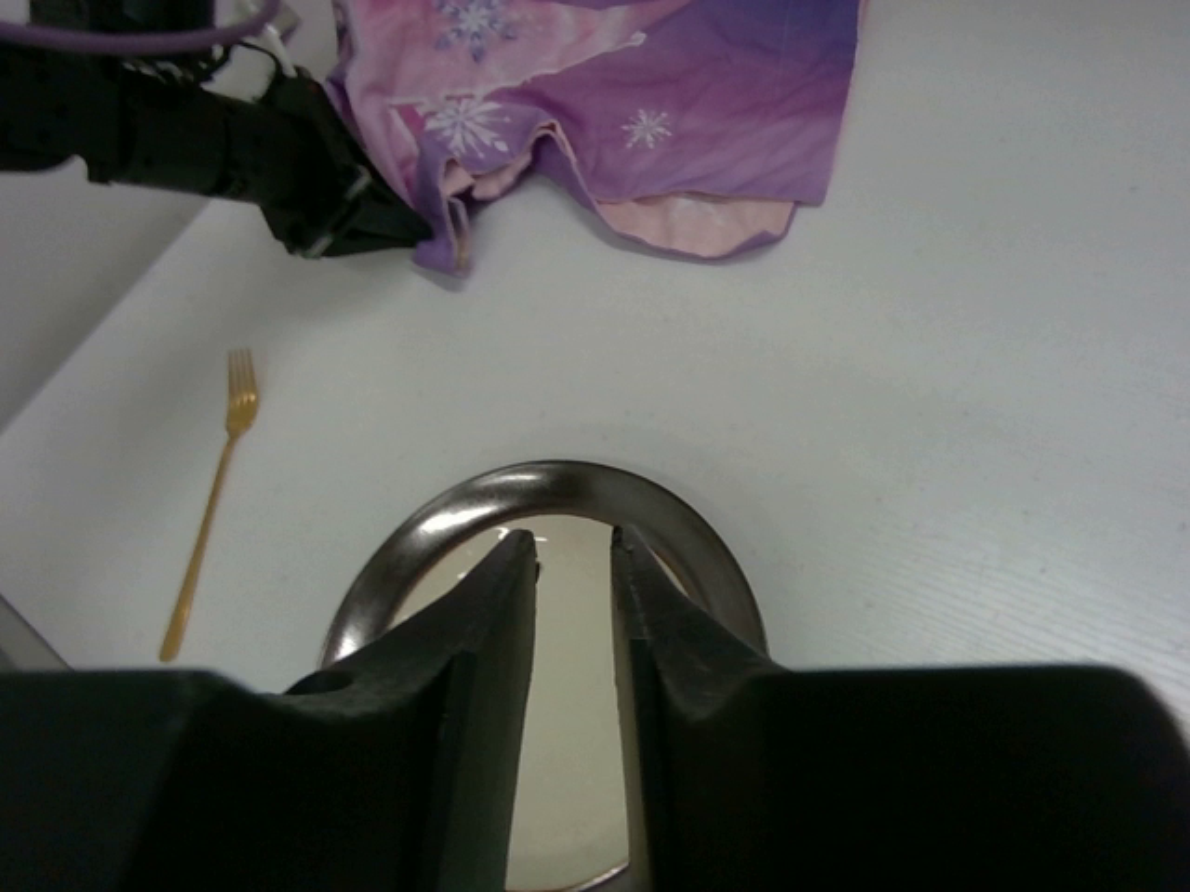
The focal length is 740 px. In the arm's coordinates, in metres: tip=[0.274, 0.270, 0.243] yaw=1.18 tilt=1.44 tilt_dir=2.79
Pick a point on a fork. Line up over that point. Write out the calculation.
Fork: at (242, 380)
Spot straight below the gripper: (722, 741)
Error right in the picture ≈ -0.313 m
Error up in the picture ≈ 0.257 m
Picture right, in the arm's axes = (cos(yaw), sin(yaw)) = (cos(1.18), sin(1.18)) = (0.381, 0.925)
Picture up, in the arm's axes = (-sin(yaw), cos(yaw)) = (-0.925, 0.381)
Move = error right × picture right + error up × picture up = -0.313 × (0.381, 0.925) + 0.257 × (-0.925, 0.381) = (-0.357, -0.192) m
Goal = tip + move = (0.274, 0.270) + (-0.357, -0.192) = (-0.083, 0.078) m
Length of the move = √((-0.357)² + (-0.192)²) = 0.405 m
Already lined up (within 0.02 m)? 0.405 ≥ 0.02, so no
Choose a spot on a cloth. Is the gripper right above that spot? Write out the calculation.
Cloth: at (683, 116)
Spot straight below the gripper: (722, 741)
Error right in the picture ≈ 0.016 m (as if seen from straight overhead; perspective puts the point's pixel left of the landing spot)
Error up in the picture ≈ 0.399 m
Picture right, in the arm's axes = (cos(yaw), sin(yaw)) = (cos(1.18), sin(1.18)) = (0.381, 0.925)
Picture up, in the arm's axes = (-sin(yaw), cos(yaw)) = (-0.925, 0.381)
Move = error right × picture right + error up × picture up = 0.016 × (0.381, 0.925) + 0.399 × (-0.925, 0.381) = (-0.363, 0.167) m
Goal = tip + move = (0.274, 0.270) + (-0.363, 0.167) = (-0.089, 0.437) m
Length of the move = √((-0.363)² + 0.167²) = 0.400 m
Lined up (within 0.02 m)? 0.400 ≥ 0.02, so no
